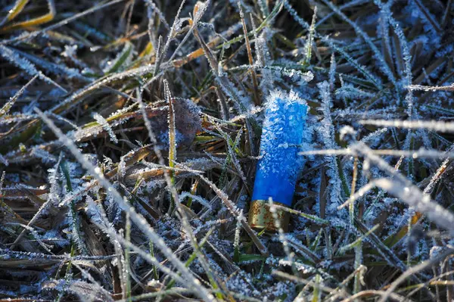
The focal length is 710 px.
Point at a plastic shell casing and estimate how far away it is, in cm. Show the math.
Pixel: (278, 158)
Opposite edges: (265, 228), (290, 93)
Size in the image = sqrt((290 - 265)^2 + (228 - 93)^2) = 137 px
Physical size: about 6.9 cm
Distance from the camera = focal length * physical size / size in the image = 710 * 6.9 / 137 = 35.8 cm
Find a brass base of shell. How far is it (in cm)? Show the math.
Pixel: (266, 216)
Opposite edges: (249, 212), (288, 222)
Size in the image = sqrt((288 - 249)^2 + (222 - 212)^2) = 40 px
Physical size: about 2.0 cm
Distance from the camera = focal length * physical size / size in the image = 710 * 2.0 / 40 = 35.5 cm
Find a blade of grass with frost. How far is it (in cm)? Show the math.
Pixel: (170, 137)
Opposite edges: (166, 79), (172, 210)
Size in the image = sqrt((172 - 166)^2 + (210 - 79)^2) = 131 px
Physical size: about 6.7 cm
Distance from the camera = focal length * physical size / size in the image = 710 * 6.7 / 131 = 36.3 cm
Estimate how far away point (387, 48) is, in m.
0.41
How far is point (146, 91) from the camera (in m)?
0.42
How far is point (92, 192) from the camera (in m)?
0.37
